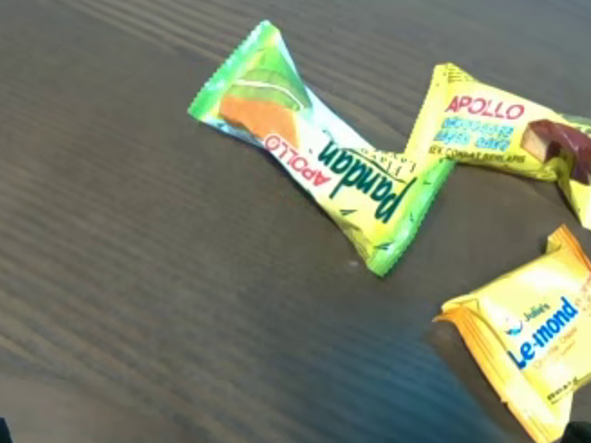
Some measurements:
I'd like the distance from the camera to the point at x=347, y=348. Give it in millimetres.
It's 228 millimetres away.
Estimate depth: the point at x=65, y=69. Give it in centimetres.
Looks like 30 centimetres.
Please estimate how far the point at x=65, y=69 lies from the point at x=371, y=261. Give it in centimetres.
roughly 18 centimetres
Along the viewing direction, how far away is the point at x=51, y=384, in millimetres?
Close to 198 millimetres.
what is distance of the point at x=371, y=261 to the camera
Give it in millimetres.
That's 248 millimetres.
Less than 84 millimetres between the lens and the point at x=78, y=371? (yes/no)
no
